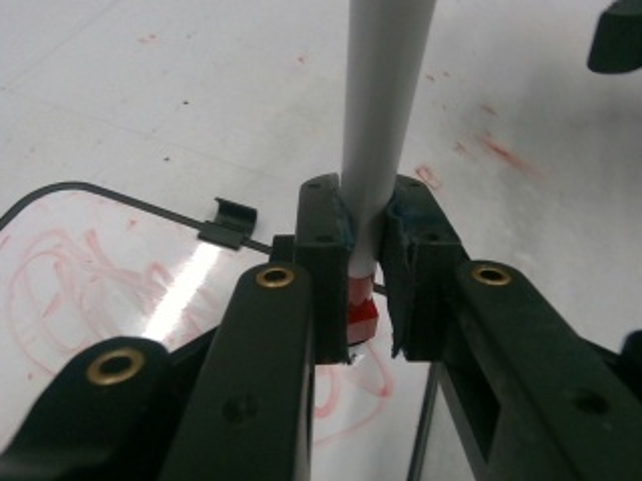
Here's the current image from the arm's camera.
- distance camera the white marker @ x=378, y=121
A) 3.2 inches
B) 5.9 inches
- A
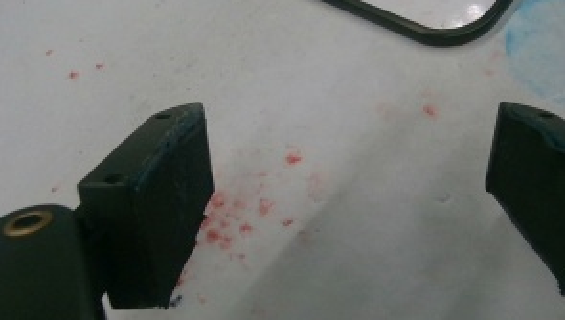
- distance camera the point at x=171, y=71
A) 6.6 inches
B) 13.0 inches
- A
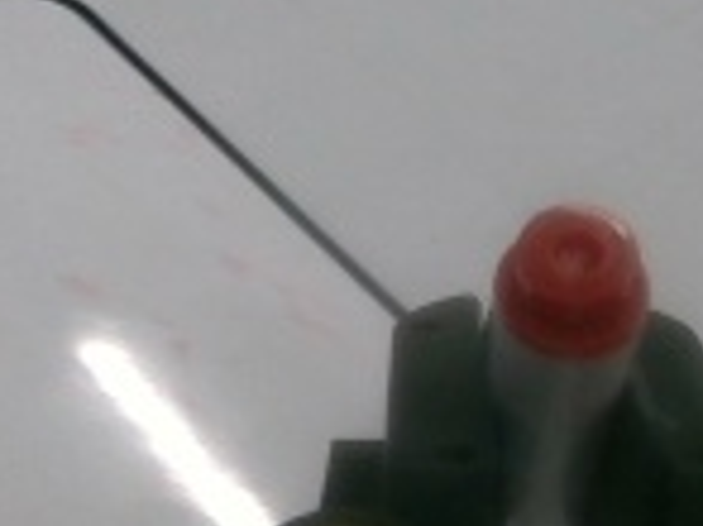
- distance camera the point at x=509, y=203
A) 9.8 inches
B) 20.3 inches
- A
